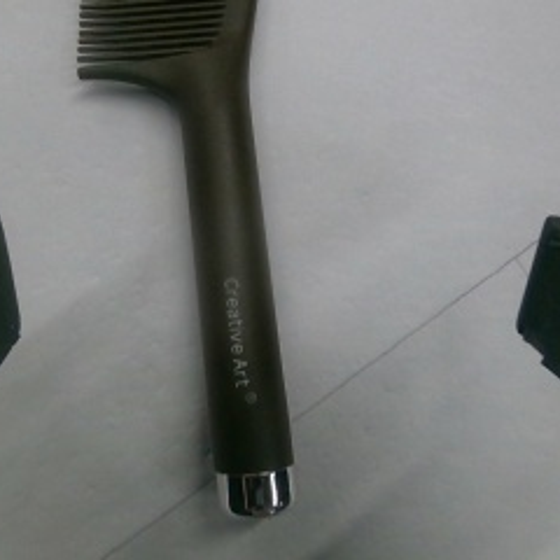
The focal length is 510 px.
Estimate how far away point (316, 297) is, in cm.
14.0
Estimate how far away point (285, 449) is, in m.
0.12
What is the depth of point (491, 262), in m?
0.15
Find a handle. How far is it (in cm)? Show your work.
Location: (248, 400)
Edge pixels: (206, 83), (255, 472)
Apparent size = sqrt((255 - 206)^2 + (472 - 83)^2) = 392 px
Actual size: about 9.8 cm
Distance from the camera = focal length * actual size / apparent size = 510 * 9.8 / 392 = 12.8 cm
